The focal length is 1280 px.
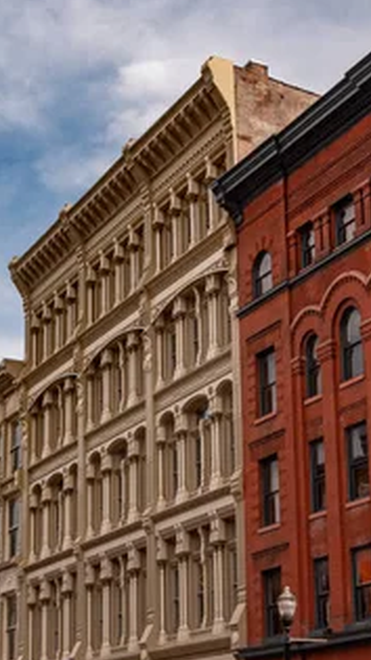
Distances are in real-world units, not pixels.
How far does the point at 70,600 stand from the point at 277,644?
16732 mm

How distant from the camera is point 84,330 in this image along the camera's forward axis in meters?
50.6

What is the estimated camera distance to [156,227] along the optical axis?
45433 millimetres

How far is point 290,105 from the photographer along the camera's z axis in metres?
42.1

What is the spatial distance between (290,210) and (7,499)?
2552cm

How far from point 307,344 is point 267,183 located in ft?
17.5

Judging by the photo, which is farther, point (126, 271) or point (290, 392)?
point (126, 271)

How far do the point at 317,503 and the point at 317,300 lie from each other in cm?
558

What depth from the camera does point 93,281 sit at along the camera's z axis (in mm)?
50606

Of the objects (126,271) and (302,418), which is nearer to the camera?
(302,418)

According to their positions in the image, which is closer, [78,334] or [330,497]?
[330,497]

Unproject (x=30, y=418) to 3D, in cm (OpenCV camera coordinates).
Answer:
(-681, 386, 5611)

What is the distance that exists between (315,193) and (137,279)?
12.1 metres

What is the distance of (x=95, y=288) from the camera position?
166 ft

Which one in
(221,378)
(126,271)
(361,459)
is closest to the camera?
(361,459)

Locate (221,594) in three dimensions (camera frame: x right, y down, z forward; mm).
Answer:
(1077, 7951, 38167)

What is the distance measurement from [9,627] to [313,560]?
24.9 m

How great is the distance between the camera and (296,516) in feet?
114

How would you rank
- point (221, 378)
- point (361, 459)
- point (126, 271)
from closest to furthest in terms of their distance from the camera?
point (361, 459) < point (221, 378) < point (126, 271)

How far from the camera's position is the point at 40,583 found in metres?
52.4

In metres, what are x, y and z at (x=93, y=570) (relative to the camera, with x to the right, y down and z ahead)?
(-3.47, 9.06, 47.69)

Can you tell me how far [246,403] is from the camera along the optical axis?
38.1 metres

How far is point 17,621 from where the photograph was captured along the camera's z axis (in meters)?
54.2
